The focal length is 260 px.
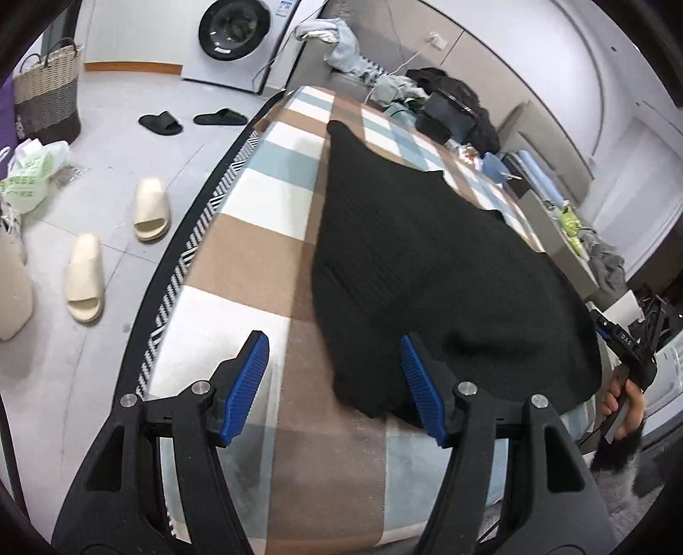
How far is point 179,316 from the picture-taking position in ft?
0.41

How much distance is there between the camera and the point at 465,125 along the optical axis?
1.06 metres

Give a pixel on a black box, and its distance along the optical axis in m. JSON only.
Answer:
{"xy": [444, 115], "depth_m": 1.051}

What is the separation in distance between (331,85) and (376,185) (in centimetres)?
148.6

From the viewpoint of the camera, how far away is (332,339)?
15.2cm

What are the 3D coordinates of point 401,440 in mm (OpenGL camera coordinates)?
(43, -105, -133)

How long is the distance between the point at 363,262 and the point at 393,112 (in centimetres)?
143.7

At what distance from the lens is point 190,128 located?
1039 mm

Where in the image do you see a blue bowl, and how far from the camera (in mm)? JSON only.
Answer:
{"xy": [495, 167], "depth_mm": 1011}

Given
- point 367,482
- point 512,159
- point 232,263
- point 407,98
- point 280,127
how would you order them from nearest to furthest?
point 367,482 → point 232,263 → point 280,127 → point 407,98 → point 512,159

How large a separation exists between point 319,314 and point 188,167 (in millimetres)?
1027

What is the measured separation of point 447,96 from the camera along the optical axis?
99.6 cm

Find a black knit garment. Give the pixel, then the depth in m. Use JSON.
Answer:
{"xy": [431, 273], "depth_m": 0.203}

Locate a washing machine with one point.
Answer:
[234, 38]

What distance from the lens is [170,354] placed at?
112mm

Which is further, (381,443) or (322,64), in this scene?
(322,64)

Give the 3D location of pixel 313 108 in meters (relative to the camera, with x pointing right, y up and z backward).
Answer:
(-0.031, 0.273, -0.382)

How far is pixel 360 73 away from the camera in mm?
1283

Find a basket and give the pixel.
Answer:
[46,98]

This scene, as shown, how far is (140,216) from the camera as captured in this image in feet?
2.06

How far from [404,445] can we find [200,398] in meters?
0.13

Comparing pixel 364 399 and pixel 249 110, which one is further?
pixel 249 110

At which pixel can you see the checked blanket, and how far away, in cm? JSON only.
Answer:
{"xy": [265, 238], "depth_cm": 18.4}
